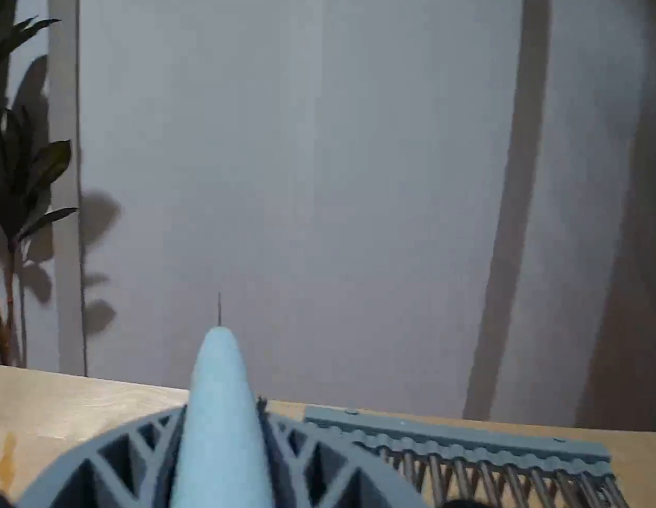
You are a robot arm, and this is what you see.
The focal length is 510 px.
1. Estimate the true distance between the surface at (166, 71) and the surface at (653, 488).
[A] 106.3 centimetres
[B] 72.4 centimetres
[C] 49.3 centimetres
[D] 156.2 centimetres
D
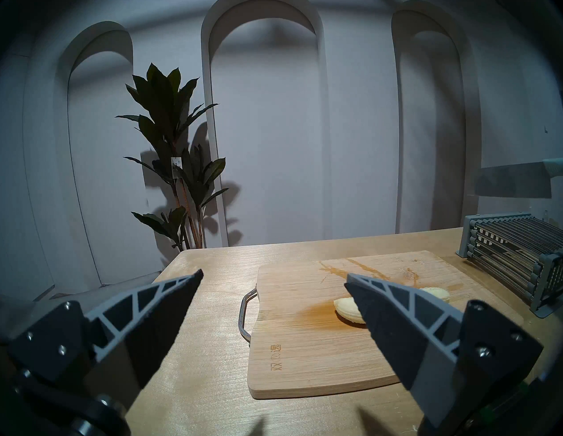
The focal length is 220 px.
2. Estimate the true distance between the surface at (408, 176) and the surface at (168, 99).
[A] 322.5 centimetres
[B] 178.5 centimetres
B
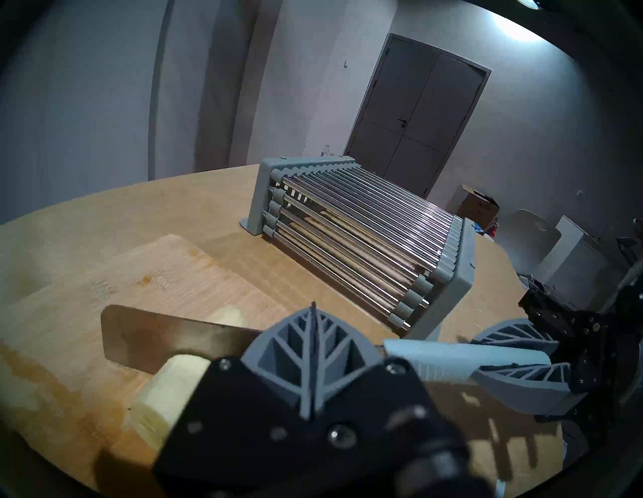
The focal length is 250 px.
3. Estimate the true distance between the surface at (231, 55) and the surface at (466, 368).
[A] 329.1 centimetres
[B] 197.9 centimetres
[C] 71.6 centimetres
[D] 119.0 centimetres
B
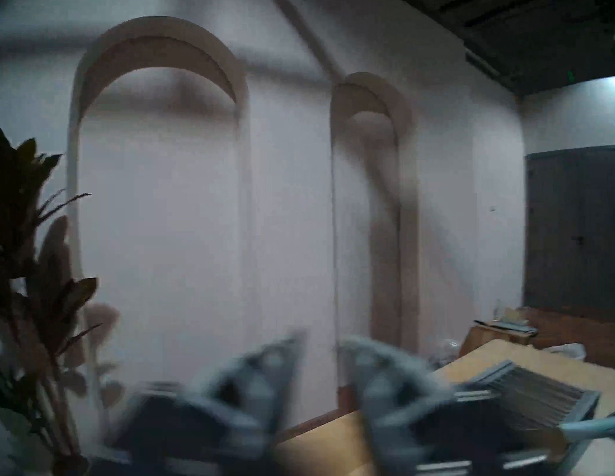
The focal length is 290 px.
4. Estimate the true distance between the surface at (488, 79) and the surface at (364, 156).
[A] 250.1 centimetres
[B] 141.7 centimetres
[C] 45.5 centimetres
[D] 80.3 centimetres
A
